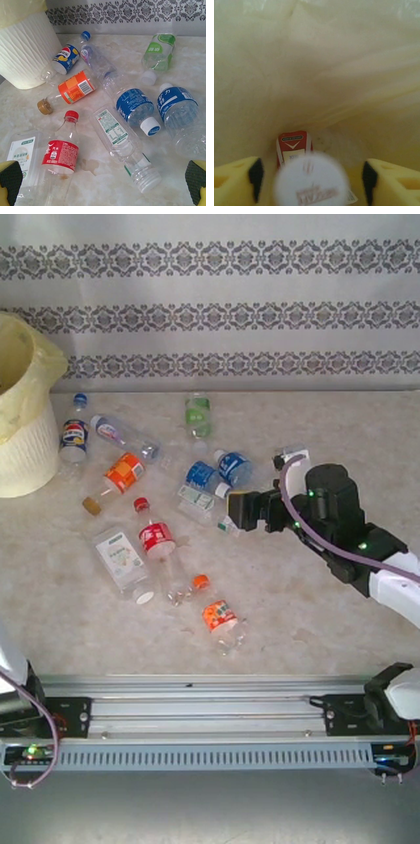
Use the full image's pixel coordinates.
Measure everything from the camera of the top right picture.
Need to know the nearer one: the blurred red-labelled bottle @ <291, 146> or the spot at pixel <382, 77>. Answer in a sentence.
Comparing the blurred red-labelled bottle @ <291, 146> with the spot at pixel <382, 77>, the nearer to the camera is the spot at pixel <382, 77>.
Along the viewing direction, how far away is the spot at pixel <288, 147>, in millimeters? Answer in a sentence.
From the viewpoint of this photo, the spot at pixel <288, 147> is 296 mm away.
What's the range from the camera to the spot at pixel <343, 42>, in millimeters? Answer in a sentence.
The camera is separated from the spot at pixel <343, 42> by 178 mm.
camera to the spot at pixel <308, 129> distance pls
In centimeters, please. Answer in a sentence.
The distance from the camera to the spot at pixel <308, 129> is 32.9 cm.
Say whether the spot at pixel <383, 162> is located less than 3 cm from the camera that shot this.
No.
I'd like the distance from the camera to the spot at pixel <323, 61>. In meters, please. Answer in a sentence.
The spot at pixel <323, 61> appears at a camera distance of 0.197 m.
